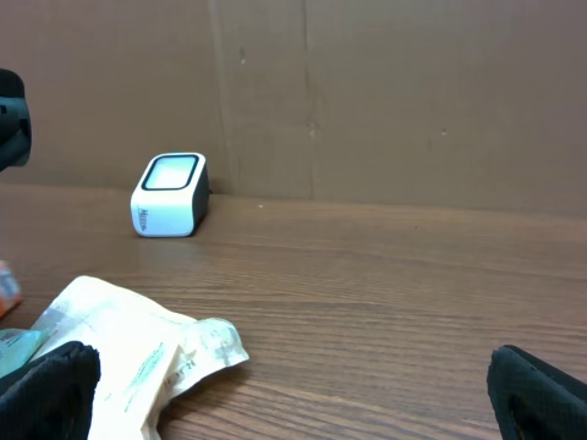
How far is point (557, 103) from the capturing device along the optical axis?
49.9cm

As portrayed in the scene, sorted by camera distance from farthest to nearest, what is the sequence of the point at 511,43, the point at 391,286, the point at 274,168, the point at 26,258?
the point at 274,168 > the point at 26,258 > the point at 511,43 > the point at 391,286

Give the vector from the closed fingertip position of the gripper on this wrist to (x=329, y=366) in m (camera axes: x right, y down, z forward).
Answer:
(0.029, 0.089, 0.239)

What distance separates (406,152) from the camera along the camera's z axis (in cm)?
58.4

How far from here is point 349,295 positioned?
1.375ft

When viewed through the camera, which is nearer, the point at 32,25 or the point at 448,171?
the point at 448,171

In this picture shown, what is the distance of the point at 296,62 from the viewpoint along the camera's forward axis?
577mm

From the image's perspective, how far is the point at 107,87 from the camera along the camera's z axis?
0.70 meters

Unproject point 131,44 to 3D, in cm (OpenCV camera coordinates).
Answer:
(-26.5, -28.7, 65.0)

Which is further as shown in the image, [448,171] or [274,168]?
[274,168]

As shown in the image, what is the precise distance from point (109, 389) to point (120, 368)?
0.056 feet

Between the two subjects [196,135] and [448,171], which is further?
[196,135]

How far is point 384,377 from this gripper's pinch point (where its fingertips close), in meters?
0.25

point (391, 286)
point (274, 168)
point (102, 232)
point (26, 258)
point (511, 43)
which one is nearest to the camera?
point (391, 286)

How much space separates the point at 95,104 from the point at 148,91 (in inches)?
4.93

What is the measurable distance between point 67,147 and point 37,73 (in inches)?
5.55

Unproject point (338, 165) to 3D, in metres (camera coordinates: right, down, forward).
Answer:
(0.071, -0.086, 0.625)

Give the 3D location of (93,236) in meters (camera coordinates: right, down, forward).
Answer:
(-0.295, 0.024, 0.590)

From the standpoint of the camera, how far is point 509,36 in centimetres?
48.4

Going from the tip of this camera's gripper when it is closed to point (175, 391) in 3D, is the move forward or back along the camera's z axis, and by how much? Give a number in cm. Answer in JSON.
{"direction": "forward", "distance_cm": 19.6}

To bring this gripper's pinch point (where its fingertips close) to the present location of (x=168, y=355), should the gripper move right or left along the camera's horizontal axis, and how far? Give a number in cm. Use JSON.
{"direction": "left", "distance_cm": 9.3}

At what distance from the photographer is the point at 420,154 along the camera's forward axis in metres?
0.58

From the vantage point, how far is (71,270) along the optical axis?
502mm

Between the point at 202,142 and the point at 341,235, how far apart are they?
1.003 ft

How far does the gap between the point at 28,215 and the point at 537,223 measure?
2.611 ft

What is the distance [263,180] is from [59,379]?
607mm

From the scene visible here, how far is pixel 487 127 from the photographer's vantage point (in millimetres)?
536
